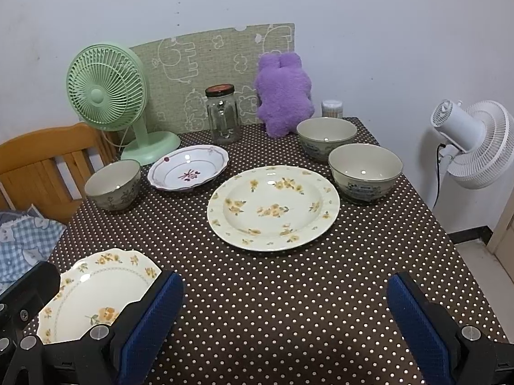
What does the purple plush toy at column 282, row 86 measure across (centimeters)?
12.7 centimeters
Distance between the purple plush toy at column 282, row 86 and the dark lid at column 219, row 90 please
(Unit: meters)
0.153 meters
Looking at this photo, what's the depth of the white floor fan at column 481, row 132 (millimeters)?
639 millimeters
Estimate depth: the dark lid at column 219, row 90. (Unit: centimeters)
60.5 centimeters
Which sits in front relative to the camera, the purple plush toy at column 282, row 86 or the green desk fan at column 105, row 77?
The green desk fan
